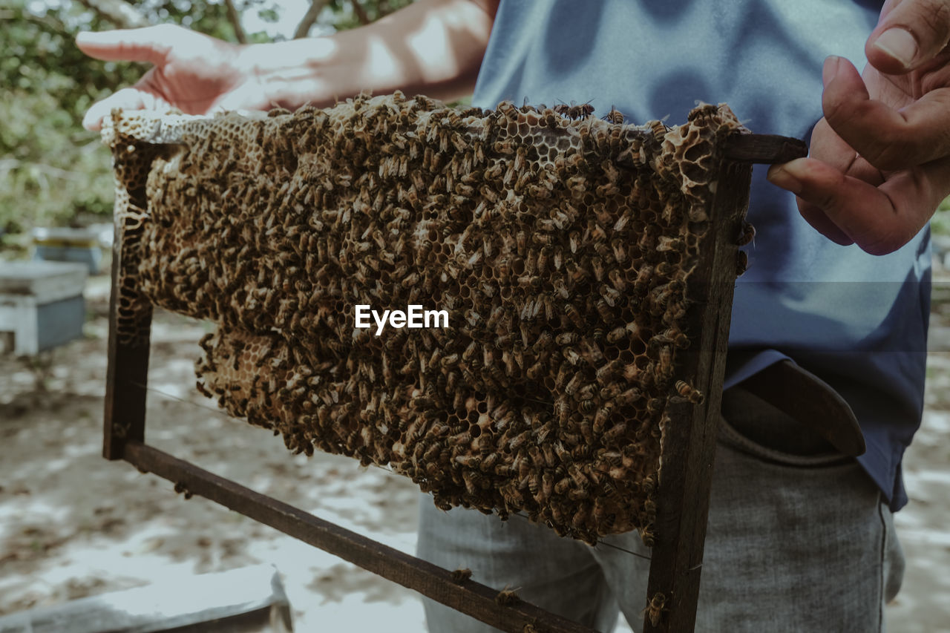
What's the distance from my viewpoint to the light gray trousers in cm? Format: JSON
Answer:
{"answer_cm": 65.0}
